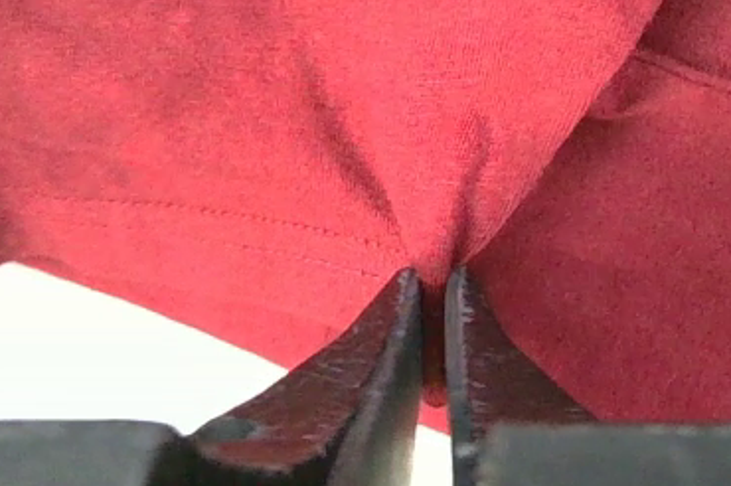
Query: How far away from the fingertips is the cloth @ column 676, row 28?
Options: 140 mm | 14 mm | 65 mm | 30 mm
Result: 65 mm
